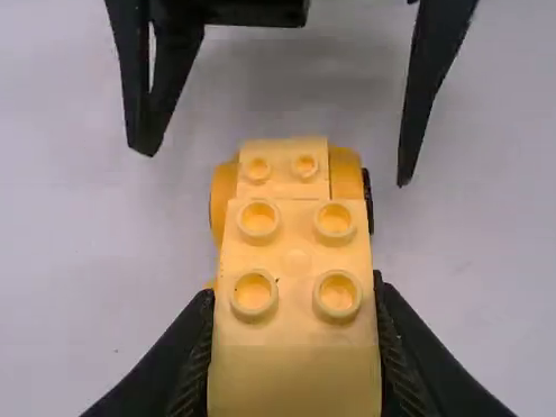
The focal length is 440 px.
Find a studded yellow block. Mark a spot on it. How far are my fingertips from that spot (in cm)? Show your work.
Where the fingertips would meet: pixel (295, 310), depth ≈ 9.5 cm
Studded yellow block: pixel (294, 354), depth ≈ 8.0 cm
Forward = object depth − fingertip depth = 8.0 − 9.5 = -1.5 cm
Right of the fingertips ≈ 0.0 cm
Down from the fingertips ≈ 0.3 cm
Total distance = √(forward² + right² + down²) = √((-1.5)² + 0.0² + 0.3²) = 1.5 cm
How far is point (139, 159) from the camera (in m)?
0.211
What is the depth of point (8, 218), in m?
0.200
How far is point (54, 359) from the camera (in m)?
0.162
